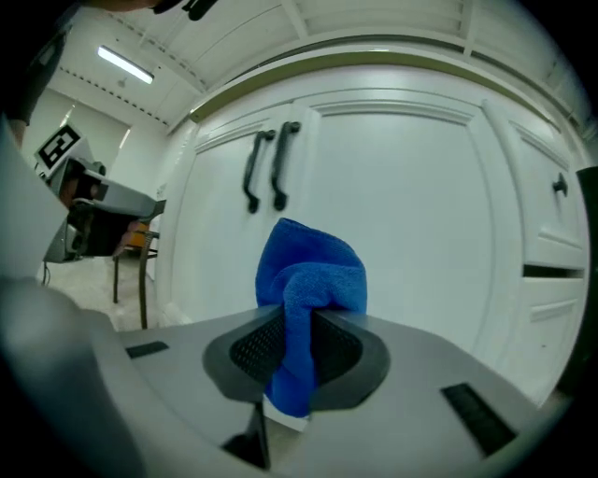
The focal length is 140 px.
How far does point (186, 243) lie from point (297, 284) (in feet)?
0.813

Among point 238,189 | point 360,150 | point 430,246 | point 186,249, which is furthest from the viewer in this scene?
point 186,249

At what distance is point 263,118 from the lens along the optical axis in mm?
189

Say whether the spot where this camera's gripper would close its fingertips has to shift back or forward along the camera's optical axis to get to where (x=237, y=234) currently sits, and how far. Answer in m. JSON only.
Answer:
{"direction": "forward", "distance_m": 0.067}

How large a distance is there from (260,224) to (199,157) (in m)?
0.262

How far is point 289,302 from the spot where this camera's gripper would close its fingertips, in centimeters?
1.0

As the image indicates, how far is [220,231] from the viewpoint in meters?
0.189

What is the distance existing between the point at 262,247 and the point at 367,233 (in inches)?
4.33

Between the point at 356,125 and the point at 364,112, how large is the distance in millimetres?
27

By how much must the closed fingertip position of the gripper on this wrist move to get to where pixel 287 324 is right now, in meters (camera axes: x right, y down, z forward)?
(-0.002, 0.014, -0.011)

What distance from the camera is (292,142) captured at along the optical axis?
15.7 centimetres

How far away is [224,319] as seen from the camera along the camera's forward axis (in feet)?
0.227

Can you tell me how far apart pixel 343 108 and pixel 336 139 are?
5.5cm

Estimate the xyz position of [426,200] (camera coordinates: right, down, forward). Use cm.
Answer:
(11.6, -3.2, 10.1)

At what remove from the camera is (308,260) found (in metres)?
0.115

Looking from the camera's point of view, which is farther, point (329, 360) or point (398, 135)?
point (398, 135)

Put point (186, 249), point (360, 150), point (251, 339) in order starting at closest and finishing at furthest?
point (251, 339), point (360, 150), point (186, 249)

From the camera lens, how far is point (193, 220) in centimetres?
22.4

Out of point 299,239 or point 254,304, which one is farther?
point 254,304

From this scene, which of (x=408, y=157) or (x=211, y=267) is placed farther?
(x=211, y=267)

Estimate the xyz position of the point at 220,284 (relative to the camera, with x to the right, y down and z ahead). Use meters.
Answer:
(-0.109, 0.068, 0.175)

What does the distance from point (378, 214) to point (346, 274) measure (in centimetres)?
6.2

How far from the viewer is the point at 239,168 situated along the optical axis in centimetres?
19.4

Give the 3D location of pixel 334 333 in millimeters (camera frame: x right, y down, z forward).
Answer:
(21, 59, 74)

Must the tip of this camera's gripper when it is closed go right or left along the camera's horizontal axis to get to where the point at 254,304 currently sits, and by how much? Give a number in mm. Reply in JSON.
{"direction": "left", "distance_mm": 45}

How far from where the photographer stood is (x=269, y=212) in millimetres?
157

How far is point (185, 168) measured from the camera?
10.52 inches
